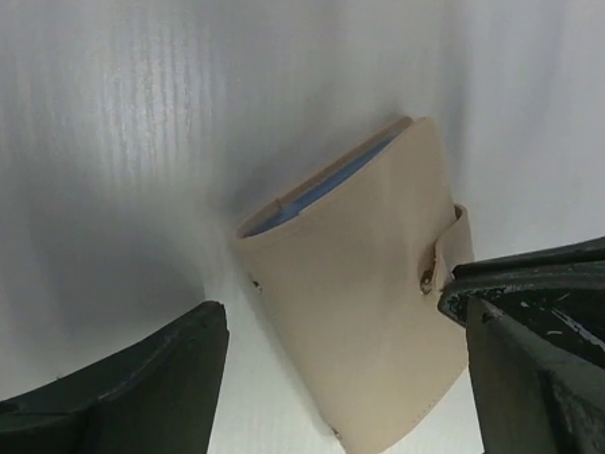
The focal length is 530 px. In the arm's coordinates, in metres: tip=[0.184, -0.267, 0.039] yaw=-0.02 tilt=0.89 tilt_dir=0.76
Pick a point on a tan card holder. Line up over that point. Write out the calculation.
Tan card holder: at (350, 274)
Going straight down, the gripper lands at: (318, 301)
Offset right in the image: about 0.012 m
Offset up in the image: about 0.006 m
Image right, in the arm's axes = (cos(yaw), sin(yaw)) = (cos(-0.02), sin(-0.02)) = (1.000, -0.020)
Image up, in the arm's axes = (-sin(yaw), cos(yaw)) = (0.020, 1.000)
Move = offset right * image right + offset up * image up = 0.012 * (1.000, -0.020) + 0.006 * (0.020, 1.000) = (0.012, 0.006) m
Target = tip + move = (0.184, -0.267) + (0.012, 0.006) = (0.196, -0.261) m
Length of the move = sqrt(0.012^2 + 0.006^2) = 0.013 m
Lined up already (within 0.02 m)? 0.013 < 0.02, so yes
